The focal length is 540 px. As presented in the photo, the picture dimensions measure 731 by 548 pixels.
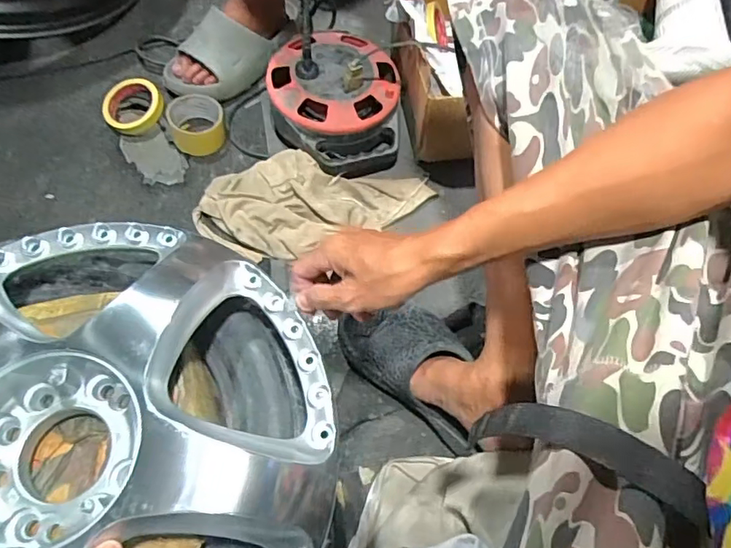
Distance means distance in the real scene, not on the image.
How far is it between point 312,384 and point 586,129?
0.310 metres

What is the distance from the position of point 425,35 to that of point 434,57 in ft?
0.164

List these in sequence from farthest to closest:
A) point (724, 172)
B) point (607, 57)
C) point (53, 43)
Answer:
point (53, 43) > point (607, 57) > point (724, 172)

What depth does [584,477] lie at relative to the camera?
0.276 meters

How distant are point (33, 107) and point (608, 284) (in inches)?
37.01

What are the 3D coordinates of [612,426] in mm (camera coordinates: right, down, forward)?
(130, 81, 282)

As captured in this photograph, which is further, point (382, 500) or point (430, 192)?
point (430, 192)

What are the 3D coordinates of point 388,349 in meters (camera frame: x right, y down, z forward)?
(0.027, 0.090, 0.639)

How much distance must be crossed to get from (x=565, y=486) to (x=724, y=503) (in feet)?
0.227

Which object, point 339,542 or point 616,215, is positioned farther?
point 339,542

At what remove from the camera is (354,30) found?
98.6 centimetres

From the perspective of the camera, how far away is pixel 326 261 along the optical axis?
452 mm

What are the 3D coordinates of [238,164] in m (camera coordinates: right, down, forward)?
(-0.202, -0.174, 0.851)

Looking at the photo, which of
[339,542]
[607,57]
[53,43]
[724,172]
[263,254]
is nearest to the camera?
[724,172]

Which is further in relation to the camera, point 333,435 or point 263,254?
point 263,254

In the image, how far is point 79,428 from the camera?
47.4 cm

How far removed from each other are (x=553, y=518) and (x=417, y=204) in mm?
590

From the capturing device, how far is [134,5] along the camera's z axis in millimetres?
1002

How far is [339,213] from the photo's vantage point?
771 millimetres

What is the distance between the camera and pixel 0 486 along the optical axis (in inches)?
17.23

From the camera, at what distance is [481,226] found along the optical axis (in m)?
0.384

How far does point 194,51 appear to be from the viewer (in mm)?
875

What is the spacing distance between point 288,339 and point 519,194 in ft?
0.781
